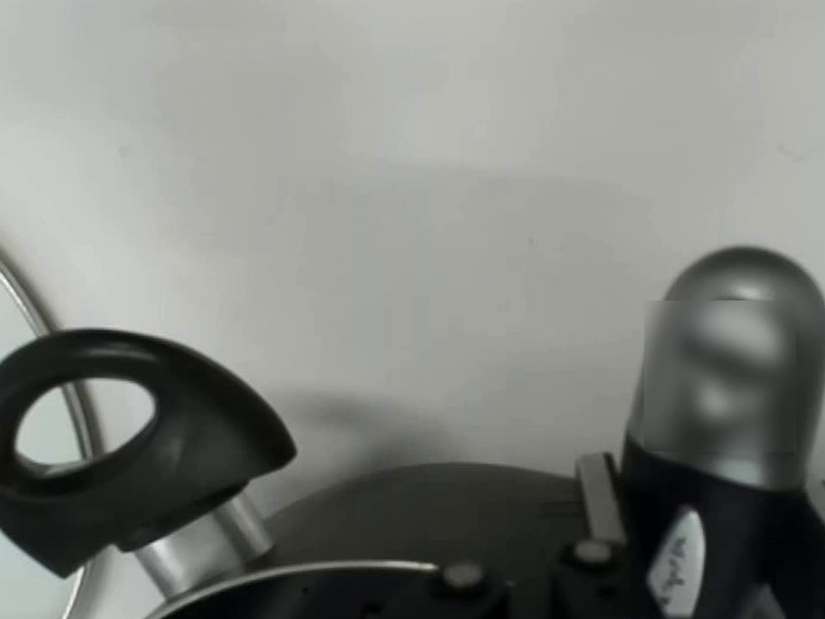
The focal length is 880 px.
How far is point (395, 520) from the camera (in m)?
0.234
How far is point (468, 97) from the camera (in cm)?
28.7
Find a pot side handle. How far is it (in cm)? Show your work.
Location: (131, 451)
Endpoints: (60, 332), (170, 533)
Size in the image = √((170 − 60)² + (533 − 332)²) = 229 px
Actual size ≈ 5.7 cm
Depth = focal length × actual size / size in the image = 880 × 5.7 / 229 = 21.9 cm
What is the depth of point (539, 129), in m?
0.286
